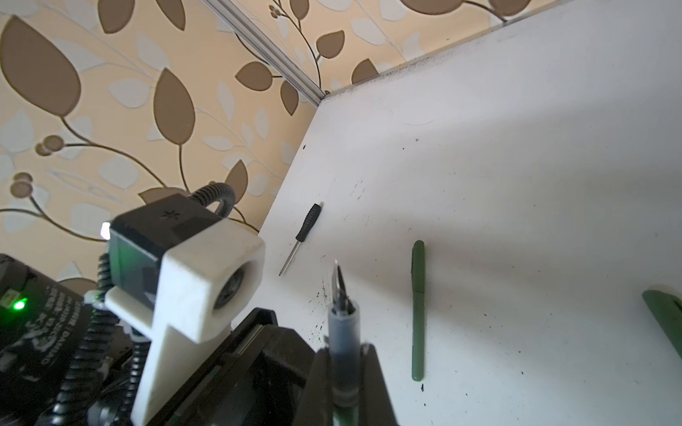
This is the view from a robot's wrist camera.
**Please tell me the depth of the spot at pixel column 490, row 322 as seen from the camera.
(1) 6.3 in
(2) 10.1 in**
2

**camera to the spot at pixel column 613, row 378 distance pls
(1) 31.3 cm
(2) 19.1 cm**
2

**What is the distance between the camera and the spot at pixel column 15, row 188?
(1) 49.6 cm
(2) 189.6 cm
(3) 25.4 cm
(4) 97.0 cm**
1

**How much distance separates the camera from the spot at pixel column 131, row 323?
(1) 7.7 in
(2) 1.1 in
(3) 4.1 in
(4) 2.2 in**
3

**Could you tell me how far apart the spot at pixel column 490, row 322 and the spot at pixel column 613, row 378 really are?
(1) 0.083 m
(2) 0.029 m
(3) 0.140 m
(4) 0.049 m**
1

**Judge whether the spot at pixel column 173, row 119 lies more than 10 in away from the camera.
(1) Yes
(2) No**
1

